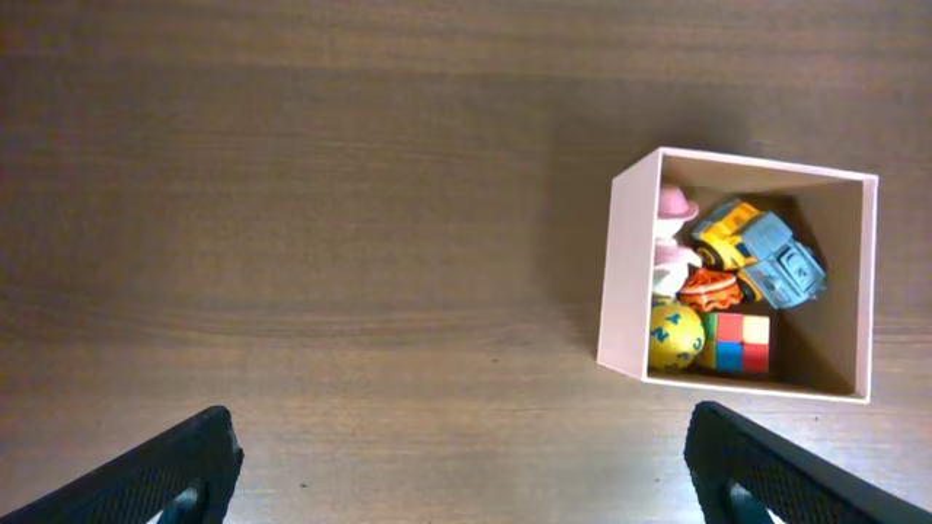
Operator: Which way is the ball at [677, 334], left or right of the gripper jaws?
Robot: right
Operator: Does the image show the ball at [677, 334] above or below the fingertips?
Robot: above
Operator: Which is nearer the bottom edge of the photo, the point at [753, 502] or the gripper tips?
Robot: the point at [753, 502]
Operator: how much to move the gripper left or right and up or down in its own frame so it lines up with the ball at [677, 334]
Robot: right 181 millimeters, then down 161 millimeters
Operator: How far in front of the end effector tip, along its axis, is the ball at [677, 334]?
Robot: 267 millimeters
